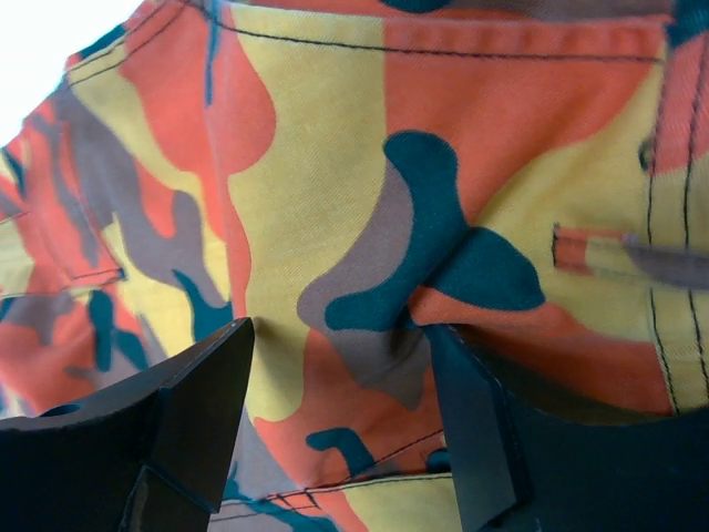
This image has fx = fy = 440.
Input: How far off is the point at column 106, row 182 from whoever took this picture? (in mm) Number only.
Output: 239
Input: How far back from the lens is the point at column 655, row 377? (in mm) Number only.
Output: 100
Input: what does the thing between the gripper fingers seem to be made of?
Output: woven fabric, maybe cotton
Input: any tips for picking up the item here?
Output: pinch a fold and lift gently
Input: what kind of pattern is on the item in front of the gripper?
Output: it has a camouflage pattern in orange, yellow, teal and greyish purple.
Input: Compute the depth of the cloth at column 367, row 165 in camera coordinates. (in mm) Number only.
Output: 113
